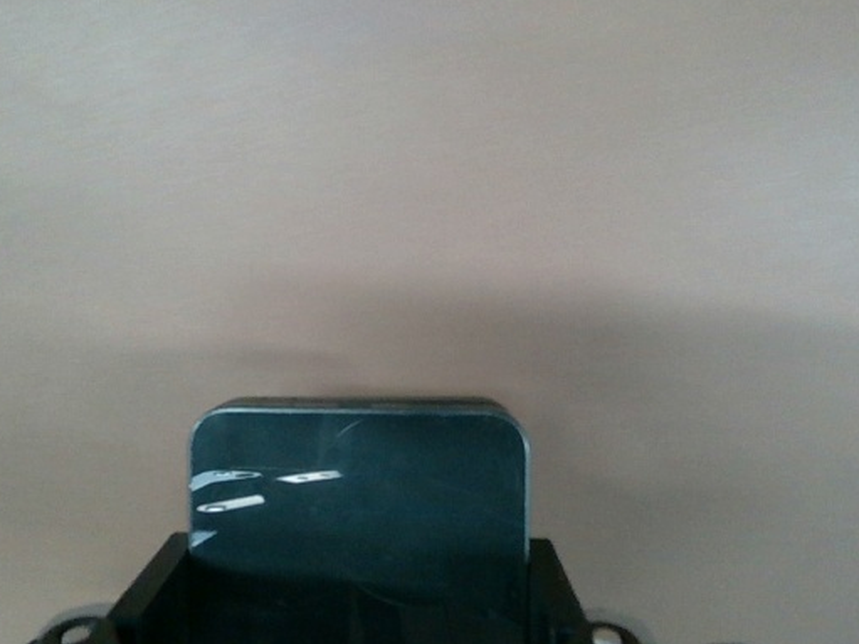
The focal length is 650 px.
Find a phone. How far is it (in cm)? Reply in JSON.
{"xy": [358, 537], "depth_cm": 13.7}
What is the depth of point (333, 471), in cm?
13.7
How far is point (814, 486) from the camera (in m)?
0.218
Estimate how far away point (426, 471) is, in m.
0.136
